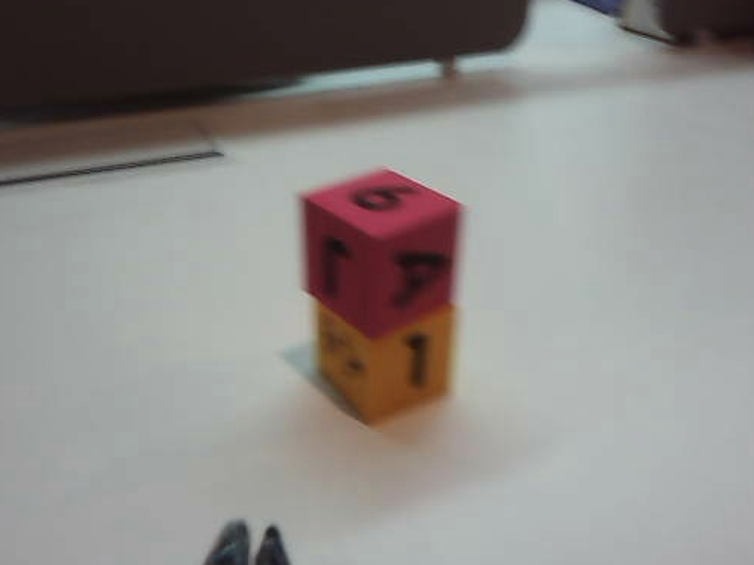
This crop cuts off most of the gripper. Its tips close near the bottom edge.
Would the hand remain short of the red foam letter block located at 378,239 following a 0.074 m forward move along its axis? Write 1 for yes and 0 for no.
1
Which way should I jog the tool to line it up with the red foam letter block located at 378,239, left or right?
right
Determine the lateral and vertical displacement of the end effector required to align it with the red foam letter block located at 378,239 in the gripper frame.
right by 0.030 m, down by 0.040 m
